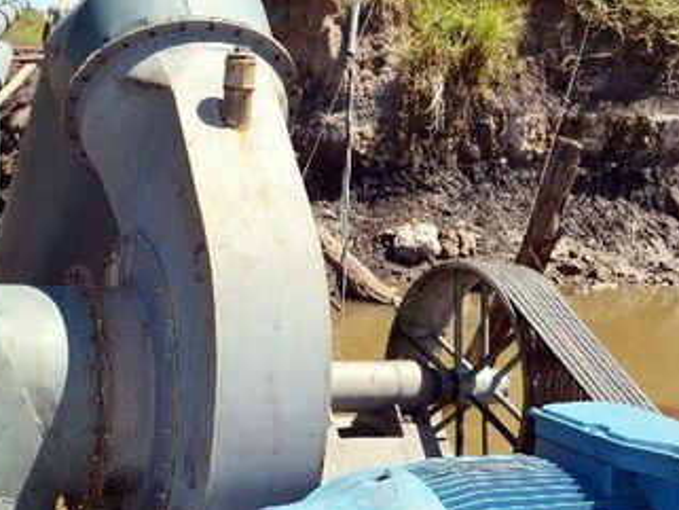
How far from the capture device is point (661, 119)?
14.6 m

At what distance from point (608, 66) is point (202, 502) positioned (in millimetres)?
12392

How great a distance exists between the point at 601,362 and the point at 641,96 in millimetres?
11149

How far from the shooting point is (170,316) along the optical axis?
3.29 m

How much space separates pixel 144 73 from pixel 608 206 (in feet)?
37.7

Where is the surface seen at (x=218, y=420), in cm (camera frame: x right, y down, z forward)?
(-30, 41, 300)

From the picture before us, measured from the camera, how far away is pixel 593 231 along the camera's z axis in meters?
14.2

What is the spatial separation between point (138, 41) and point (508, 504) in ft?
6.12

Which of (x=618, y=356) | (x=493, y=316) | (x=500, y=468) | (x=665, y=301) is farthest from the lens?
(x=665, y=301)

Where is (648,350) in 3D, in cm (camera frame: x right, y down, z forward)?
(265, 83, 1065)

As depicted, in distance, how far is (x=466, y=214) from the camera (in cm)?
1406

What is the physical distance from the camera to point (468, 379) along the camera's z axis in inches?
189

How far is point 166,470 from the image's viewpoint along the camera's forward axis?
3.30 m

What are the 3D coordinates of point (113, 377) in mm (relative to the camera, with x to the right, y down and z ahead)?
(-631, 342, 3321)

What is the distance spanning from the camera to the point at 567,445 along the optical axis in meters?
2.74

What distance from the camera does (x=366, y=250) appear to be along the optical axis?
13450 mm

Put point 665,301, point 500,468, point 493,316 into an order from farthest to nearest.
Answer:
1. point 665,301
2. point 493,316
3. point 500,468

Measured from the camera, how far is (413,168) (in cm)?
1420

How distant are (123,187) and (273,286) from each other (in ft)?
2.52

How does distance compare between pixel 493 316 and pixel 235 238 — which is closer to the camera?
pixel 235 238

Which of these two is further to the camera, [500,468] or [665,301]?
[665,301]

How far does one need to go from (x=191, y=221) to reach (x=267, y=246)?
0.71ft

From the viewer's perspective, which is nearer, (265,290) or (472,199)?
(265,290)
